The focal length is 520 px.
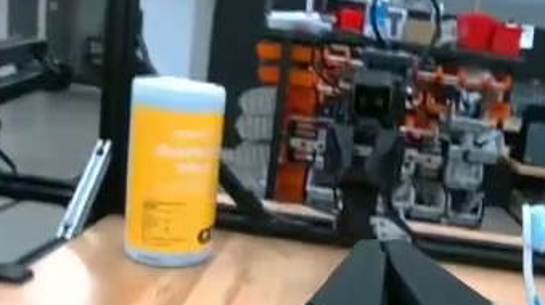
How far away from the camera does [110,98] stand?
0.755 metres

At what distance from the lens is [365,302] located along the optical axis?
0.238ft

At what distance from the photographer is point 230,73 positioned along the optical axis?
5.142 m

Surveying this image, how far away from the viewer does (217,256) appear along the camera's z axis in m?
0.673

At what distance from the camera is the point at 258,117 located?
10.236ft

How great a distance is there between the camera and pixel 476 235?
83.3 centimetres

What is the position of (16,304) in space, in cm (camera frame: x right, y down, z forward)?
(-23.9, 14.4, 51.0)

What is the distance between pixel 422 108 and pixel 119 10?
1765 millimetres

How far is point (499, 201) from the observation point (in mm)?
4064

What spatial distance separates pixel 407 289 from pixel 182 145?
530 millimetres

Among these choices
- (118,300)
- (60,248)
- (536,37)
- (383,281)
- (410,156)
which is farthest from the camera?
(536,37)

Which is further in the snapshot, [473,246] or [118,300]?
[473,246]

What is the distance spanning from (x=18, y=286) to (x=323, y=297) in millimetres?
551

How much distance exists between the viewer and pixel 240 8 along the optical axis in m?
5.126

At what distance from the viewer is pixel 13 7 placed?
203.03 inches

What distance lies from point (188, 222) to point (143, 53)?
0.897 feet

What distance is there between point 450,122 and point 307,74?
2.995ft

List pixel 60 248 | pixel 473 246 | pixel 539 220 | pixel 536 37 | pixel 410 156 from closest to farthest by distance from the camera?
pixel 539 220, pixel 410 156, pixel 60 248, pixel 473 246, pixel 536 37

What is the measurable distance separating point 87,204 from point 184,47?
4688 millimetres

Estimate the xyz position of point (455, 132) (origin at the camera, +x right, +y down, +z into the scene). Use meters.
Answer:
(0.812, -0.089, 2.216)

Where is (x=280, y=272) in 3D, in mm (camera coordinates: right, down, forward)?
(12, 148, 639)

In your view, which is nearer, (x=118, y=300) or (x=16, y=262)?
(x=118, y=300)

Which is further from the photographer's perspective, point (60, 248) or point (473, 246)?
point (473, 246)
